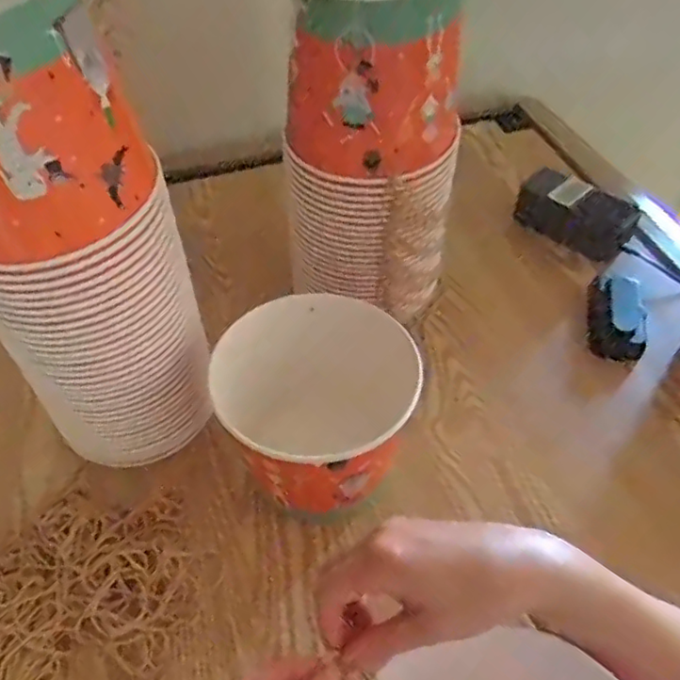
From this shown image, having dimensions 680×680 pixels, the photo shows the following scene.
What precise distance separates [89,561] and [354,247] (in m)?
0.379

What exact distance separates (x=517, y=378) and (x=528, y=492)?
129 millimetres

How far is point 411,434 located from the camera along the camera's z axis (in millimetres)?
577

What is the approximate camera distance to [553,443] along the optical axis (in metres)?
0.595

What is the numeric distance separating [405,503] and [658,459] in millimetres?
238

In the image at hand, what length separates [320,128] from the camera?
20.98 inches

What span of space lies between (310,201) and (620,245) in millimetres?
377

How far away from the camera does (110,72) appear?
37.3 cm

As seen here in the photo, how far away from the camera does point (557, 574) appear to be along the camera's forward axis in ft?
1.035

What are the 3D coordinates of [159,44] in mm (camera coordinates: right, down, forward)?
(-348, -562, 1168)

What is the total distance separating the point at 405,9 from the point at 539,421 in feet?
1.252

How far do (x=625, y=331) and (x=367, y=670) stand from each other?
474mm

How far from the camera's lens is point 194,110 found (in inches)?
48.73

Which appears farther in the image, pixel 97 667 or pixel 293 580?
pixel 293 580

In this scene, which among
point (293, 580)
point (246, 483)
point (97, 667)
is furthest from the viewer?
point (246, 483)

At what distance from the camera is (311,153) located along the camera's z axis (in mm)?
560

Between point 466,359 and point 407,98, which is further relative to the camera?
point 466,359

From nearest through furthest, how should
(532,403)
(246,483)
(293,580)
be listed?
1. (293,580)
2. (246,483)
3. (532,403)

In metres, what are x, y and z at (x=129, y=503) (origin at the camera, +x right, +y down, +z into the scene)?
(-0.192, 0.149, 0.524)

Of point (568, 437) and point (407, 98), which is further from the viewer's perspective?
point (568, 437)

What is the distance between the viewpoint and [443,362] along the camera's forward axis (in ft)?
2.123

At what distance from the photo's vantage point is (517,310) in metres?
0.708

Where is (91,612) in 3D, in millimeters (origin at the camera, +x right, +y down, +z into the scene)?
(-195, 215, 444)
